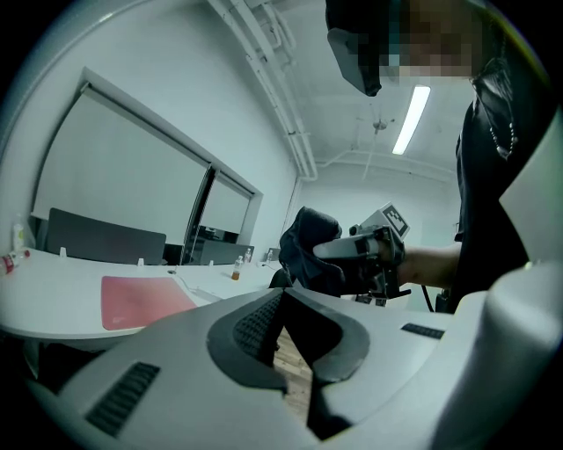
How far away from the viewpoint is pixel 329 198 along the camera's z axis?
2.812 meters

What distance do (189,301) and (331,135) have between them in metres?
3.045

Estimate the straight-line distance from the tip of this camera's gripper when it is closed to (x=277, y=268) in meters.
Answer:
1.962

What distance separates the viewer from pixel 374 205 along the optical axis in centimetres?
243.8

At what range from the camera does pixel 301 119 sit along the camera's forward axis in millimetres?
1659

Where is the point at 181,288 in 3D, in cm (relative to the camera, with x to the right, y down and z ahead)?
(-61.9, 40.3, 67.2)

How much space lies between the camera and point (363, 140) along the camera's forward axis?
2014mm

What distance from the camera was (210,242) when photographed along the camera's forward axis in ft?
3.903

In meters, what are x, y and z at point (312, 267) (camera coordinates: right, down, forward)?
(0.042, 0.056, 0.166)

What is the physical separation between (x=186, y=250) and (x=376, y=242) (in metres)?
1.579

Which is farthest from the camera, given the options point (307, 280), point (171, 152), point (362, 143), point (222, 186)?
point (362, 143)

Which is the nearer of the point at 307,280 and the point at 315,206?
the point at 307,280

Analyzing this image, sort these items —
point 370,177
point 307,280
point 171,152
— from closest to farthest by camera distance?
point 307,280 < point 171,152 < point 370,177

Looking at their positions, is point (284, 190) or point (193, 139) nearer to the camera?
point (193, 139)

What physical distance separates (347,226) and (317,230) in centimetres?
274.3

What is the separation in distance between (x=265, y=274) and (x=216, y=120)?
1.745 meters

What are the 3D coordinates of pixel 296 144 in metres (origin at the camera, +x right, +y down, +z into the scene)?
(0.265, -1.378, 2.068)

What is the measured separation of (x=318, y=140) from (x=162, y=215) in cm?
282.6

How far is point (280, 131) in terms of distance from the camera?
2005 mm

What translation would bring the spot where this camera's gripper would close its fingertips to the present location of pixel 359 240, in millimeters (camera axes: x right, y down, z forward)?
(102, -31, 59)

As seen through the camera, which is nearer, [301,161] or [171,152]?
[171,152]

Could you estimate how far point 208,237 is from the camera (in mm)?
1500

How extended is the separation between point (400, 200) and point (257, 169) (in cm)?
291.9

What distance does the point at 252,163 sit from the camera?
5.308 feet

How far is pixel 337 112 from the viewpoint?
164.4cm

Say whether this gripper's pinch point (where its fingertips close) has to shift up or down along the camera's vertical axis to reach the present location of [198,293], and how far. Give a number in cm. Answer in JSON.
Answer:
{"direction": "down", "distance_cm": 35.5}

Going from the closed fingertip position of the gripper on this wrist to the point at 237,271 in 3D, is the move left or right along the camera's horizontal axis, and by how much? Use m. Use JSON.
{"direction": "left", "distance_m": 0.388}
